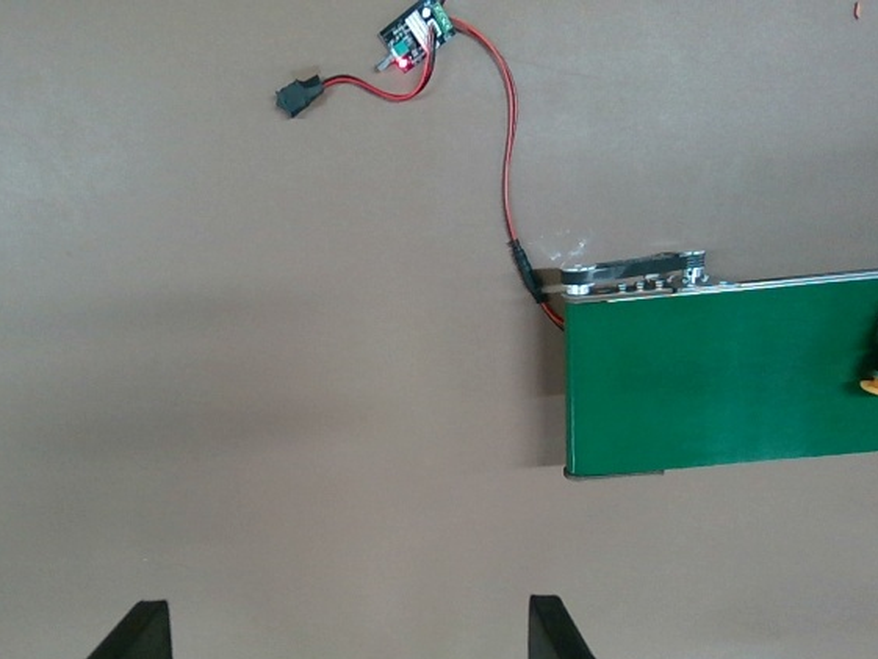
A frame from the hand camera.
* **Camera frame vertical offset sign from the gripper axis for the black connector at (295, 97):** up
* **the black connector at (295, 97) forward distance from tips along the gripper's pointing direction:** 13 inches
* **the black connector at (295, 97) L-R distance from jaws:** left: 3 inches
